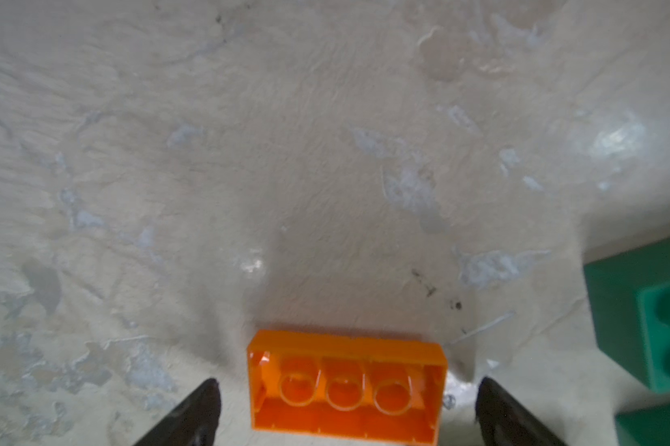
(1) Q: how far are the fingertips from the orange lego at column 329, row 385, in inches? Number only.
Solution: 0.3
